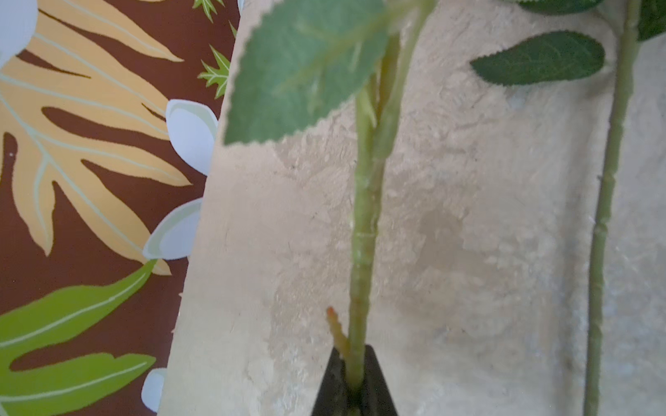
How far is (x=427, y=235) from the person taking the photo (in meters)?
0.144

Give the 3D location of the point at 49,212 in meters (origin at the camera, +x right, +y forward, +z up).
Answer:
(-0.218, 0.230, -0.003)

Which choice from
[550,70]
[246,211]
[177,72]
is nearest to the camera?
[550,70]

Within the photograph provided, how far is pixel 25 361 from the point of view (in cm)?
22.2

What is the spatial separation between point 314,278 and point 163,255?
0.204 m

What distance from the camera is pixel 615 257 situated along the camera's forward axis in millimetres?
102

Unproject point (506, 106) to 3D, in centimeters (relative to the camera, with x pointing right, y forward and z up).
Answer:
(8.8, 13.4, 4.8)

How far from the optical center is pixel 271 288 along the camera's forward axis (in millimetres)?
196

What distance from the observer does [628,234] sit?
101 mm

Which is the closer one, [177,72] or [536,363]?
[536,363]

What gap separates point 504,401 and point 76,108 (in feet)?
1.130

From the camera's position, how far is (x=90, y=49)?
24.7cm

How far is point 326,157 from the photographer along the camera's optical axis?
0.627 ft

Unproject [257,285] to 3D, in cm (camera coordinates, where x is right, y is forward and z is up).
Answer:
(-5.3, 20.3, -5.2)

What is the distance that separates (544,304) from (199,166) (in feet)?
1.099

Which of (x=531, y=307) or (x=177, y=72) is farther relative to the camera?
(x=177, y=72)

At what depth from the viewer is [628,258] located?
3.94 inches

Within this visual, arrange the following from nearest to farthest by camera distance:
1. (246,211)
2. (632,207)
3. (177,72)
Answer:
(632,207) < (246,211) < (177,72)

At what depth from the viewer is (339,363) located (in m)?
0.084

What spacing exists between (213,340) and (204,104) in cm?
24.2

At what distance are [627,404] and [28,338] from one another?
0.357 metres

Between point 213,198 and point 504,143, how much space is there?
0.224 meters

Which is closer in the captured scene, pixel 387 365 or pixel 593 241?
pixel 593 241
